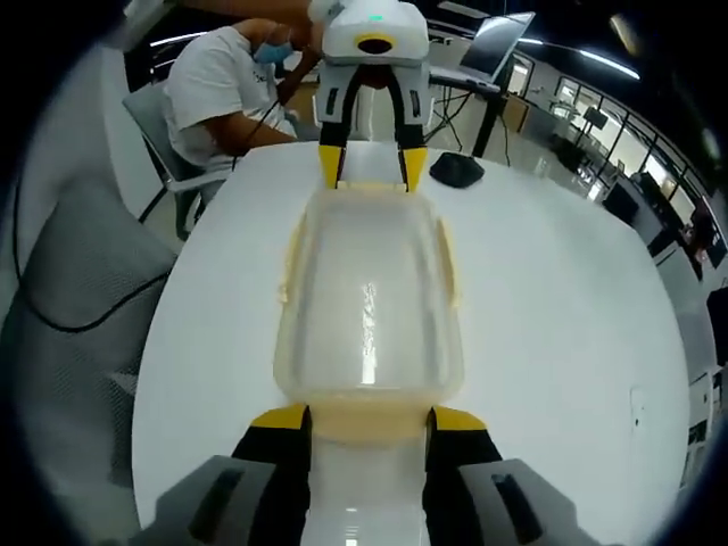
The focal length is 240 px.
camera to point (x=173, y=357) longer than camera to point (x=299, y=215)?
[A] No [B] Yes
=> [A]
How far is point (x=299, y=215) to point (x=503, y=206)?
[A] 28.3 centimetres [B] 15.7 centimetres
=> [A]
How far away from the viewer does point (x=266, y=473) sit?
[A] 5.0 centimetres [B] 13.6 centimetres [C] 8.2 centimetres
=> [A]
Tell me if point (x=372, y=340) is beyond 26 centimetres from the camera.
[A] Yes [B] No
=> [B]
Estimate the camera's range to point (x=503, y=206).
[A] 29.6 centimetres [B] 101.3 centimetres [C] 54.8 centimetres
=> [A]
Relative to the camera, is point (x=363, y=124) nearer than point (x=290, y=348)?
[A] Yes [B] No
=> [B]
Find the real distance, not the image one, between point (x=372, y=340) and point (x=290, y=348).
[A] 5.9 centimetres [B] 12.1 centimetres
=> [A]
